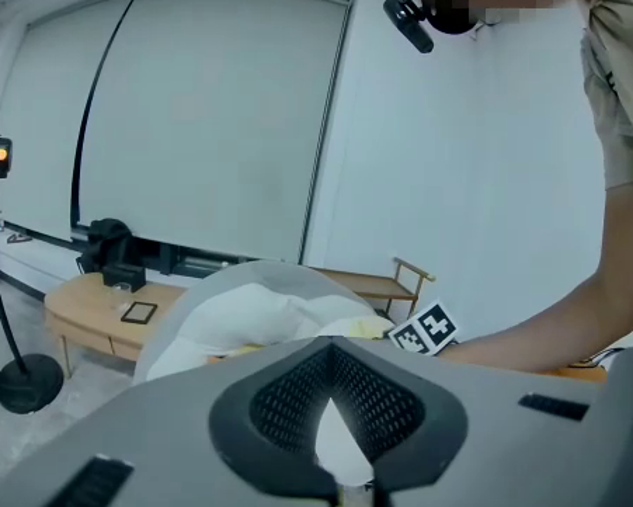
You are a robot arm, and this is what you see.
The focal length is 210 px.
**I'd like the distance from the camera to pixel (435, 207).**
Approximately 1.20 m

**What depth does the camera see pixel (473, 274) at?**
Approximately 1.23 m

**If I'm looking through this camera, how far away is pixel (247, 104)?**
Approximately 1.07 m

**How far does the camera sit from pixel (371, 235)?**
Approximately 1.20 m

